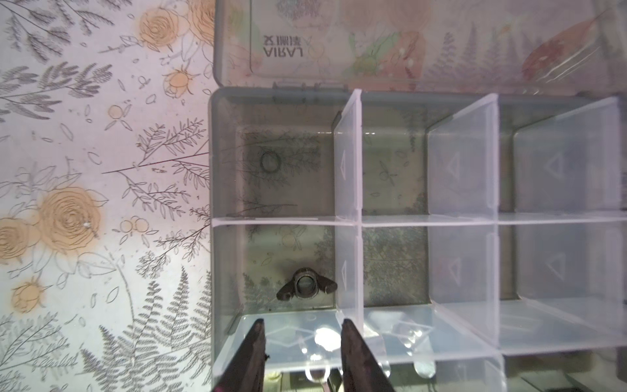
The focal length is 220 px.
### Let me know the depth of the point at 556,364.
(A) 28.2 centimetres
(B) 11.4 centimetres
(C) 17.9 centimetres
(C) 17.9 centimetres

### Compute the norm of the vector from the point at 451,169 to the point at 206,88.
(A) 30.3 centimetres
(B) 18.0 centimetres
(B) 18.0 centimetres

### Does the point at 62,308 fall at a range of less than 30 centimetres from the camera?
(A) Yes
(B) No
(A) Yes

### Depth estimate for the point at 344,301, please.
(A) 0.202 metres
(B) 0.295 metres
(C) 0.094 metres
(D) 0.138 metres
(D) 0.138 metres

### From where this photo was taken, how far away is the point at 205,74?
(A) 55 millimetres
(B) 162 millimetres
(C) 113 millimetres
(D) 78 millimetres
(B) 162 millimetres

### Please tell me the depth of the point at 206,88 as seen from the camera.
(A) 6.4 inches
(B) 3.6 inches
(A) 6.4 inches

